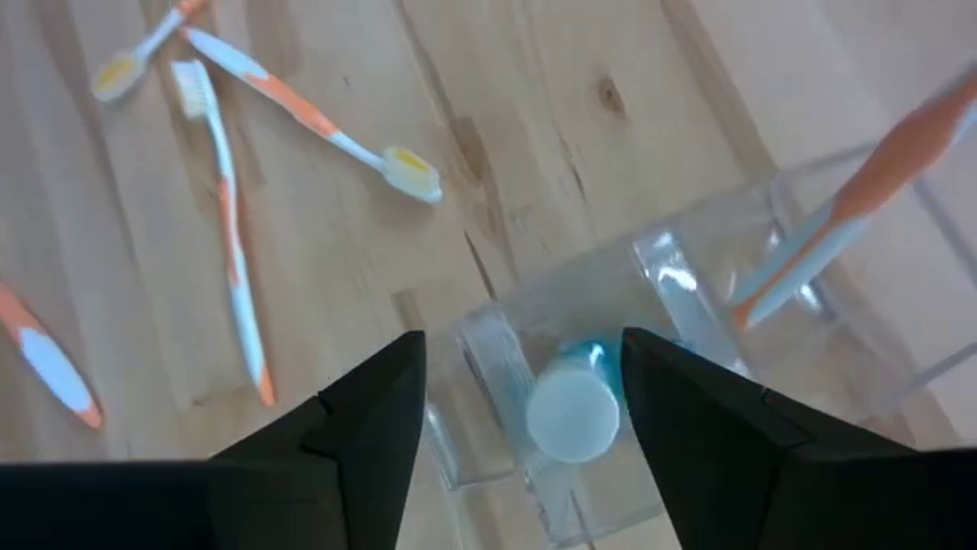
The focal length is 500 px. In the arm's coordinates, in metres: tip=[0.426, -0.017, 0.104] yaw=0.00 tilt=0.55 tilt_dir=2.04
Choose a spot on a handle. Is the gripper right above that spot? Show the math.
Handle: at (935, 127)
Going straight down, the gripper lands at: (578, 346)
Gap right in the image ≈ 0.089 m
Gap up in the image ≈ 0.052 m
Image right, in the arm's axes = (cos(yaw), sin(yaw)) = (cos(0.00), sin(0.00)) = (1.000, 0.000)
Image up, in the arm's axes = (-sin(yaw), cos(yaw)) = (0.000, 1.000)
Move = gap right × image right + gap up × image up = 0.089 × (1.000, 0.000) + 0.052 × (0.000, 1.000) = (0.089, 0.052) m
New position = tip + move = (0.426, -0.017) + (0.089, 0.052) = (0.515, 0.035) m
Distance to move = √(0.089² + 0.052²) = 0.103 m
Lined up (within 0.02 m)? 0.103 ≥ 0.02, so no
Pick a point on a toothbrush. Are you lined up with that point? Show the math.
Toothbrush: at (199, 98)
Going straight down, the gripper lands at: (578, 346)
Gap right in the image ≈ -0.193 m
Gap up in the image ≈ 0.126 m
Image right, in the arm's axes = (cos(yaw), sin(yaw)) = (cos(0.00), sin(0.00)) = (1.000, 0.000)
Image up, in the arm's axes = (-sin(yaw), cos(yaw)) = (0.000, 1.000)
Move = gap right × image right + gap up × image up = -0.193 × (1.000, 0.000) + 0.126 × (0.000, 1.000) = (-0.193, 0.126) m
New position = tip + move = (0.426, -0.017) + (-0.193, 0.126) = (0.233, 0.109) m
Distance to move = √((-0.193)² + 0.126²) = 0.230 m
Lined up (within 0.02 m)? 0.230 ≥ 0.02, so no
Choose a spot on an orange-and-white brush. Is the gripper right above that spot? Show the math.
Orange-and-white brush: at (113, 81)
Going straight down, the gripper lands at: (578, 346)
Gap right in the image ≈ -0.262 m
Gap up in the image ≈ 0.148 m
Image right, in the arm's axes = (cos(yaw), sin(yaw)) = (cos(0.00), sin(0.00)) = (1.000, 0.000)
Image up, in the arm's axes = (-sin(yaw), cos(yaw)) = (0.000, 1.000)
Move = gap right × image right + gap up × image up = -0.262 × (1.000, 0.000) + 0.148 × (0.000, 1.000) = (-0.262, 0.148) m
New position = tip + move = (0.426, -0.017) + (-0.262, 0.148) = (0.164, 0.131) m
Distance to move = √((-0.262)² + 0.148²) = 0.301 m
Lined up (within 0.02 m)? 0.301 ≥ 0.02, so no
